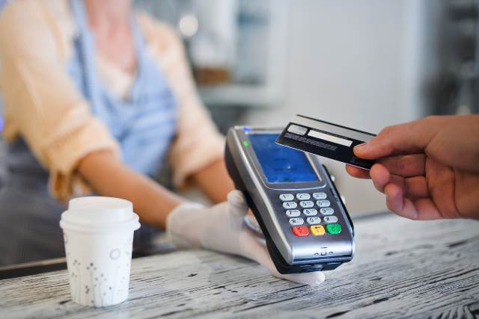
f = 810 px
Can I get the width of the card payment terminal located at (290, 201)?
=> Around 8.7cm
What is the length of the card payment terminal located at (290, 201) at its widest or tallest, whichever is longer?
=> Around 17.3cm
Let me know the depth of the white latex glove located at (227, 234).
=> Around 88.4cm
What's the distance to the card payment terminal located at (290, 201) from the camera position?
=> Around 81.6cm
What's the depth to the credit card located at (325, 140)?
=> Around 79.9cm
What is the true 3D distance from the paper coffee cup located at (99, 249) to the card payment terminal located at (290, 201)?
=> Around 20.7cm
